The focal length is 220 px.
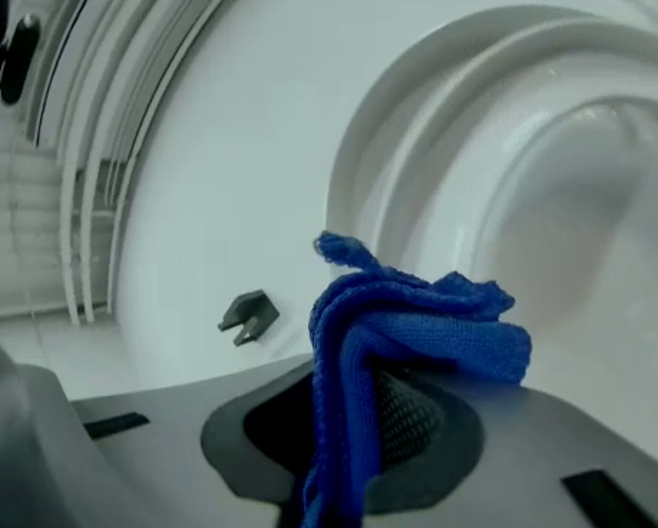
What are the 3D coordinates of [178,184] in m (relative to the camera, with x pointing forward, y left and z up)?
(0.954, 0.786, 0.390)

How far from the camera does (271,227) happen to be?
0.646 meters

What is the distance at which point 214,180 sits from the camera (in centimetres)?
78.5

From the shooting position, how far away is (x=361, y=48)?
1.454ft

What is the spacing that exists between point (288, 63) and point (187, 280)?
3.344 feet

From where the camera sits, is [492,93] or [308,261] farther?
[308,261]

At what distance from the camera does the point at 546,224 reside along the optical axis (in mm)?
114

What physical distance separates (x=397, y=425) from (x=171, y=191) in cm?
135.9

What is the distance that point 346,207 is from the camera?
20.3cm

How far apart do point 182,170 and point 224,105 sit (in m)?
0.399

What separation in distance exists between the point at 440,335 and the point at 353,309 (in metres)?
0.039

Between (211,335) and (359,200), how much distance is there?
0.963 m

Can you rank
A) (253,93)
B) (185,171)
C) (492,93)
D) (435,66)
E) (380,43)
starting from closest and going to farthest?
(492,93) < (435,66) < (380,43) < (253,93) < (185,171)

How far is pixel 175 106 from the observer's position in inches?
39.51

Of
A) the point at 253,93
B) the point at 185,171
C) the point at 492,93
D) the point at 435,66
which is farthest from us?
the point at 185,171

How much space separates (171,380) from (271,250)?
4.782 ft

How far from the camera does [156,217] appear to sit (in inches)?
44.18

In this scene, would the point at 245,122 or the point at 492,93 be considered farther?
the point at 245,122

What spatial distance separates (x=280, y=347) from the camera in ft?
2.253

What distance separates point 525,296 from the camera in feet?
0.427

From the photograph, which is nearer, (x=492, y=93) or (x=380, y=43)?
(x=492, y=93)

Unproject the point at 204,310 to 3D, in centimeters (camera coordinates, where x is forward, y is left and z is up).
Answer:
(89.9, 55.5, -21.4)

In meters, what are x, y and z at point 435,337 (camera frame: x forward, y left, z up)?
(0.082, -0.044, -0.032)
